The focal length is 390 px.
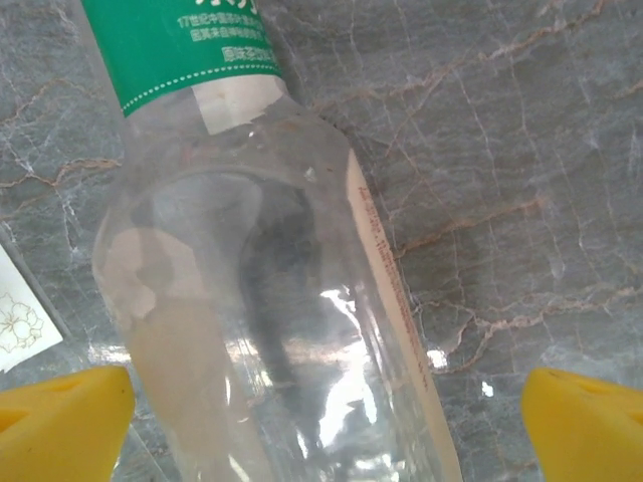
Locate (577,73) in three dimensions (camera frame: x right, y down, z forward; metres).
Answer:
(0.077, -0.050, 0.118)

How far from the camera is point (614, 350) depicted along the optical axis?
0.13 meters

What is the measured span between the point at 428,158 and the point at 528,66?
4.0 cm

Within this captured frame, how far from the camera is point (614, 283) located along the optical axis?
13.0 centimetres

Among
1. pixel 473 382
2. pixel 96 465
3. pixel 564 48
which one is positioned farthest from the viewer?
pixel 473 382

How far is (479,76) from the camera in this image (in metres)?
0.12

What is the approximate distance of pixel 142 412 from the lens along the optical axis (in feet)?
0.48

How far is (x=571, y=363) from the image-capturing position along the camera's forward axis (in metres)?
0.14

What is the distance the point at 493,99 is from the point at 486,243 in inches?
1.79

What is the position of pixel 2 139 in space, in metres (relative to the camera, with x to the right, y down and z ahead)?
(-0.107, -0.033, 0.129)

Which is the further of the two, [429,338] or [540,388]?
[429,338]

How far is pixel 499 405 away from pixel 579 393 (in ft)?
0.24

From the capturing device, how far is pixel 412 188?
0.13m

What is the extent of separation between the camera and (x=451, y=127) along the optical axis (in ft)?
0.40

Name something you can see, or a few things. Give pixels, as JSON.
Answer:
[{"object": "bottle", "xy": [271, 251]}]

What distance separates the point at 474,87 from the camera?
0.12 meters

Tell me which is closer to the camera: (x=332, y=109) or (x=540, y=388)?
(x=540, y=388)

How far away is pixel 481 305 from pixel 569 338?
3.3cm
